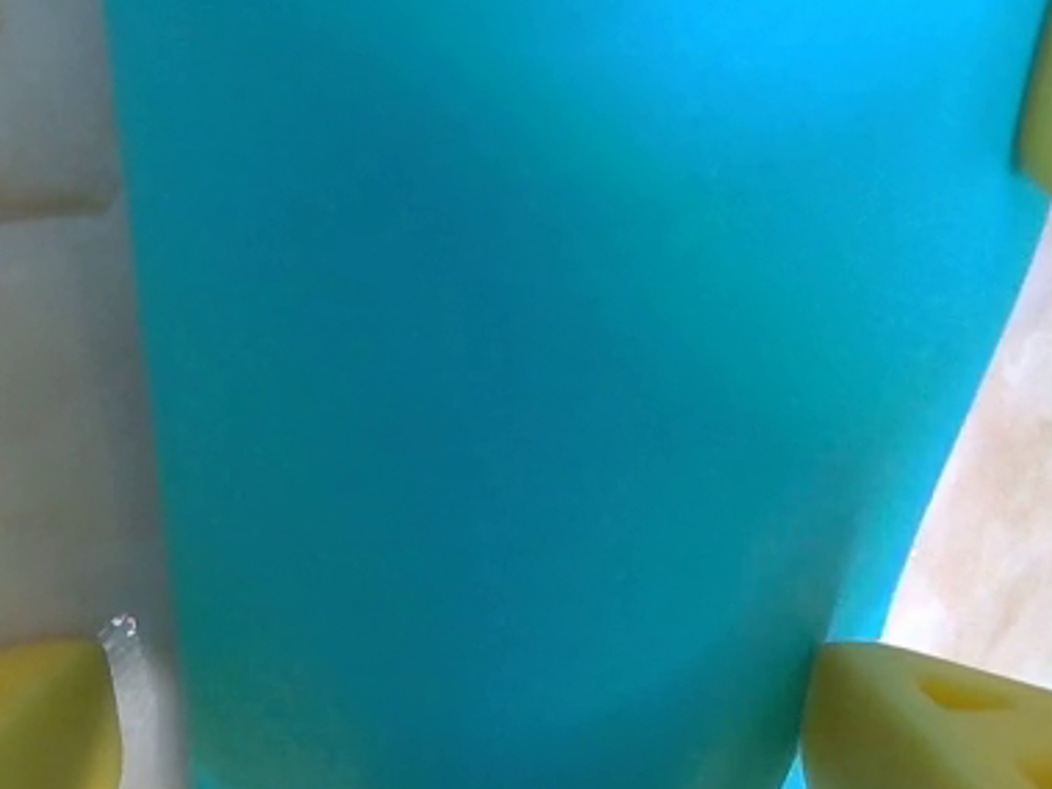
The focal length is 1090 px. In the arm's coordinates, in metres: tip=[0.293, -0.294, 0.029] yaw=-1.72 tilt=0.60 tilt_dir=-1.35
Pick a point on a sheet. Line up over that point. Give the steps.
Sheet: pixel (607, 173)
Going straight down, the gripper lands at: (459, 689)
Gap right in the image ≈ 0.004 m
Gap up in the image ≈ 0.046 m
Image right, in the arm's axes = (cos(yaw), sin(yaw)) = (cos(-1.72), sin(-1.72)) = (-0.149, -0.989)
Image up, in the arm's axes = (-sin(yaw), cos(yaw)) = (0.989, -0.149)
Move = gap right · image right + gap up · image up = 0.004 · (-0.149, -0.989) + 0.046 · (0.989, -0.149) = (0.045, -0.011) m
Goal = tip + move = (0.293, -0.294) + (0.045, -0.011) = (0.338, -0.305) m
Length of the move = √(0.045² + (-0.011)²) = 0.046 m
Lined up before moving (within 0.02 m)? 0.046 ≥ 0.02, so no
